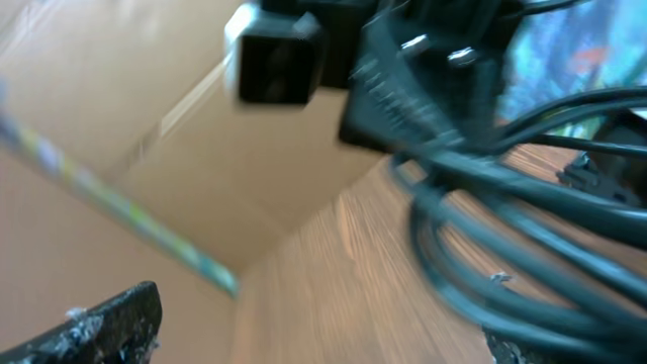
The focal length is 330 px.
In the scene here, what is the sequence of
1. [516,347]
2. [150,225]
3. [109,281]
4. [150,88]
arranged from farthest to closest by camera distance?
[150,225]
[150,88]
[109,281]
[516,347]

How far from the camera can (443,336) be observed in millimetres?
461

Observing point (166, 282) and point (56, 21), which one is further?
point (166, 282)

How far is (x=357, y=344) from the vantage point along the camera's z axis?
0.55 metres

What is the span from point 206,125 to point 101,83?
8.93 inches

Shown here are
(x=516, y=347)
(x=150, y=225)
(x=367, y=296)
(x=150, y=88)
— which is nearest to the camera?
(x=516, y=347)

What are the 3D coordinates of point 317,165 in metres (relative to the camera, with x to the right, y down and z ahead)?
(-0.017, -0.044, 0.856)

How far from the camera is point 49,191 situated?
2.215 feet

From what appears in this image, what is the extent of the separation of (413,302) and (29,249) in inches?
26.13

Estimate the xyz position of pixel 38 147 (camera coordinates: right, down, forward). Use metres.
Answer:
(-0.640, -0.079, 0.728)

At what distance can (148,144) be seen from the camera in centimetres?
76.4

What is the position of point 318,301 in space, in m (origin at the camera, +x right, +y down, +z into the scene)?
(-0.012, 0.246, 0.677)

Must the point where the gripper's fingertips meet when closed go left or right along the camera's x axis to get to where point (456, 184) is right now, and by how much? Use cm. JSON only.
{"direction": "right", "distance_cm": 3.8}

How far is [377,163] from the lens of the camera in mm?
880

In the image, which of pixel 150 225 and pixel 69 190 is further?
pixel 150 225

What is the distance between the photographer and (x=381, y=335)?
52.8cm

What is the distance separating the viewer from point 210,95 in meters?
0.74

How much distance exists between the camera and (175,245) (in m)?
0.88

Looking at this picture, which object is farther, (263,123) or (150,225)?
(150,225)

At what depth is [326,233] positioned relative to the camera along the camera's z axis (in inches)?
32.48

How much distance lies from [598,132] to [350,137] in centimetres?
29.9

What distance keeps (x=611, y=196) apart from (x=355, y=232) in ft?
1.50

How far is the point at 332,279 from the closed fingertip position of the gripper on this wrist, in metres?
0.63

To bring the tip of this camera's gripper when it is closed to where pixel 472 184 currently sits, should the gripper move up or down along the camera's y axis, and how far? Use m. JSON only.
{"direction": "up", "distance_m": 0.033}

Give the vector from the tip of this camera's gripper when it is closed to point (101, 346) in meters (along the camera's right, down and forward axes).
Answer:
(-0.047, 0.002, -0.025)

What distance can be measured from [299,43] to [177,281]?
0.79 m

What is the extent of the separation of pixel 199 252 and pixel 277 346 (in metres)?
0.38
